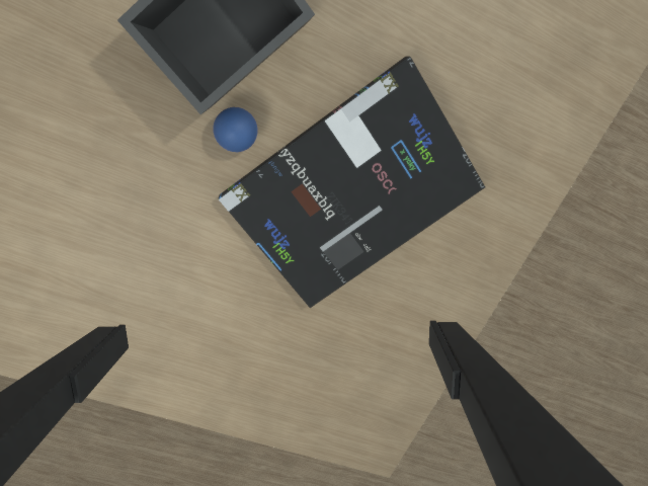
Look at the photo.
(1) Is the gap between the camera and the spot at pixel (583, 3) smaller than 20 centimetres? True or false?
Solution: false
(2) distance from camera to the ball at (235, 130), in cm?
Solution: I'd say 40.1 centimetres.
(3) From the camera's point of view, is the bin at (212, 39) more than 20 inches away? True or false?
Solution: false
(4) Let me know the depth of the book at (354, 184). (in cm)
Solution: I'd say 45.4 centimetres.
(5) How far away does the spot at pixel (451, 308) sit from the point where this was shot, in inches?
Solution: Depth: 21.2 inches.
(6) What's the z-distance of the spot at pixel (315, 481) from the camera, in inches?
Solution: Estimated at 66.3 inches.
